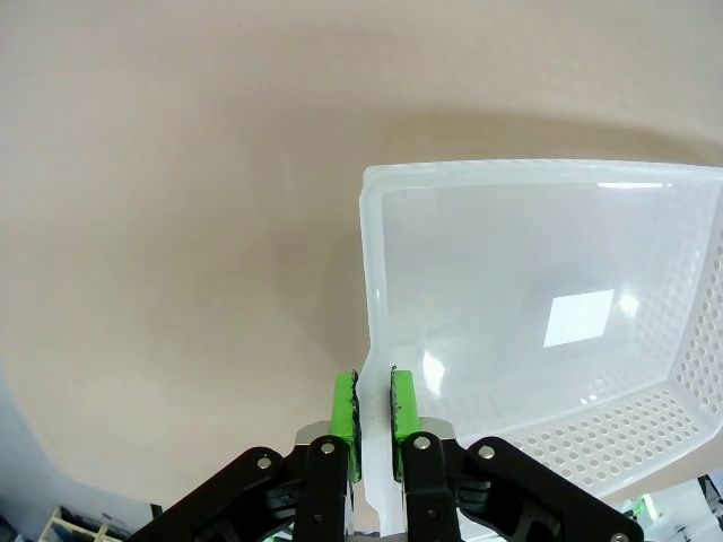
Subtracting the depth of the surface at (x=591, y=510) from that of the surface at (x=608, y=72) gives thirteen centimetres.
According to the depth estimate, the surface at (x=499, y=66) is twenty centimetres from the camera.
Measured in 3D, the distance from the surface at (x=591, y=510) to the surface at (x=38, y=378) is thirty-seven centimetres.
